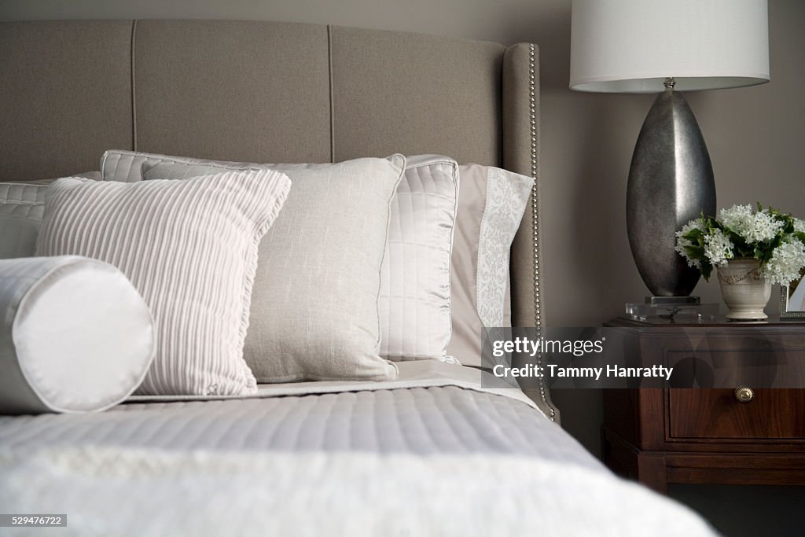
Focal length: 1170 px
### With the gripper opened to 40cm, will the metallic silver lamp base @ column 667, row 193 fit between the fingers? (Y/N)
Y

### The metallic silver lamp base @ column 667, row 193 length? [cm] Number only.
49

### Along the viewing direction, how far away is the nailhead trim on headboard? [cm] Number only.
272

